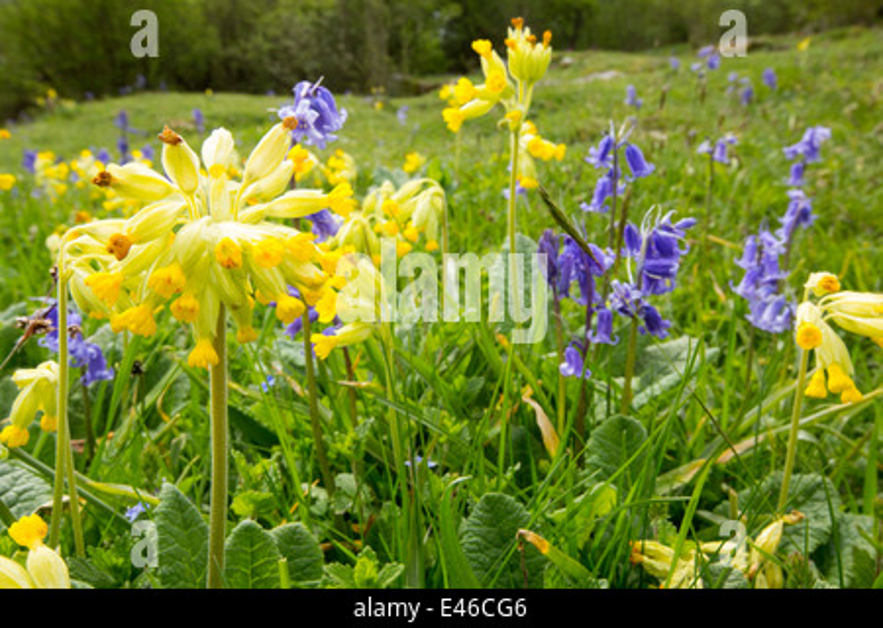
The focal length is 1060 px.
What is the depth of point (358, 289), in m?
0.33
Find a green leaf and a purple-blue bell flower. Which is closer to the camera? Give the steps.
Green leaf: at (181, 540), depth ~ 31.1 cm
Purple-blue bell flower: at (314, 114), depth ~ 37.8 cm
Depths: 31.1 < 37.8
Closer: green leaf
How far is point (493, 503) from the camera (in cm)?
32.6
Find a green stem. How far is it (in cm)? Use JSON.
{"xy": [218, 454], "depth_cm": 27.7}
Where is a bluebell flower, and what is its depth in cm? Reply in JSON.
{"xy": [764, 283], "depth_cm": 48.7}
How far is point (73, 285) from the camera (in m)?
0.31
